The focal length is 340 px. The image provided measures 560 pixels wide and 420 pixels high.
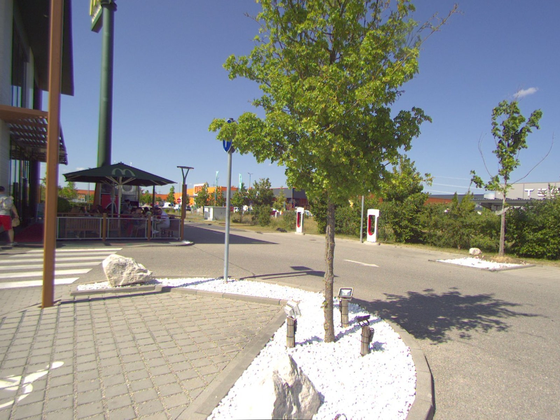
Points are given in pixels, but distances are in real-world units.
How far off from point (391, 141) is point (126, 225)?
13401 millimetres

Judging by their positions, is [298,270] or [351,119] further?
[298,270]

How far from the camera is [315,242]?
1667 centimetres

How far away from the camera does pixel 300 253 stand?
11.5 metres

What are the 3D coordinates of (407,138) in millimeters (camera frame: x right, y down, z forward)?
(1473, -800, 4013)

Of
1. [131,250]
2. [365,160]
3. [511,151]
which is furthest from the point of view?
[511,151]

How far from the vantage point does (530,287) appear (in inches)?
310

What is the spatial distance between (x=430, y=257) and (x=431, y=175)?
10.4 m

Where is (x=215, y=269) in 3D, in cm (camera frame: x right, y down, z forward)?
(-147, 129, 776)

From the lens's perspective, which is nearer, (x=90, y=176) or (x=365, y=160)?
(x=365, y=160)

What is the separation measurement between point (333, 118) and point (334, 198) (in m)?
0.76

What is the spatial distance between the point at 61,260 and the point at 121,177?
7.96m

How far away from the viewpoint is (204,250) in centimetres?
1119

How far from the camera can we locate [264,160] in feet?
11.9

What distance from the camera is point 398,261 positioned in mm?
10964

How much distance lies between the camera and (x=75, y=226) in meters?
12.4

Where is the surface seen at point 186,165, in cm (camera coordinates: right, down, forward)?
(-392, -178, 1443)

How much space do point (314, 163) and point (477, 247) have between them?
13487 mm

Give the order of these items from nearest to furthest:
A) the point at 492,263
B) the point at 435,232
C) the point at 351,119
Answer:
the point at 351,119, the point at 492,263, the point at 435,232

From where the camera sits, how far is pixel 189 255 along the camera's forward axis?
1001cm

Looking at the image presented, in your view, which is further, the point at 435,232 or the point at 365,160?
the point at 435,232

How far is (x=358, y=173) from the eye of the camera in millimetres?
3203

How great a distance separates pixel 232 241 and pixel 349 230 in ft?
41.3
